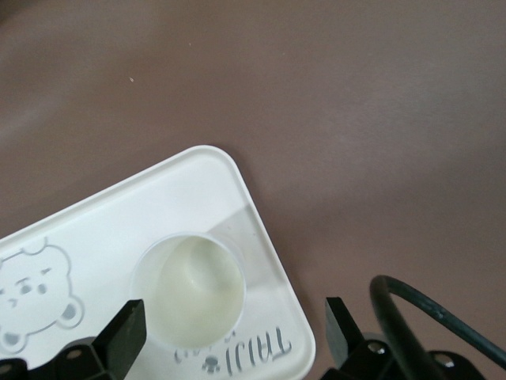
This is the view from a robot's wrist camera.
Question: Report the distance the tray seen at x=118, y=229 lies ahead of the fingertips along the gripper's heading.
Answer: Around 12.7 cm

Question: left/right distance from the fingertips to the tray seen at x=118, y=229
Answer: Left by 11.7 cm

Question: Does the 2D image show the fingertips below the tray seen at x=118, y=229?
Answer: Yes

